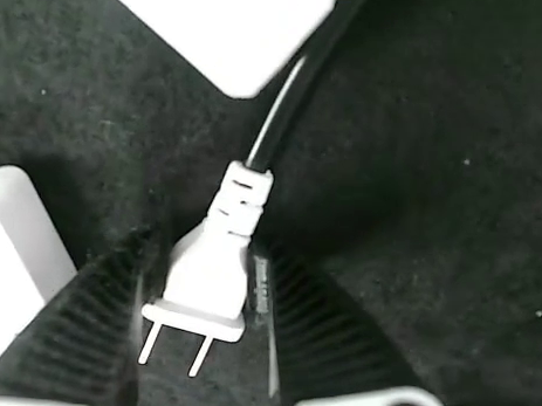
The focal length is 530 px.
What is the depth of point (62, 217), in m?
0.126
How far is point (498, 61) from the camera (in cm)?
9.3
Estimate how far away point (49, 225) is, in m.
0.122
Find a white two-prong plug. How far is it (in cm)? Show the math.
Position in the image: (208, 280)
Endpoints: (190, 331), (237, 162)
Size in pixels = √((237 − 190)² + (331 − 162)²) = 175 px
Physical size ≈ 3.8 cm
Distance = focal length × physical size ÷ size in pixels = 530 × 3.8 ÷ 175 = 11.5 cm
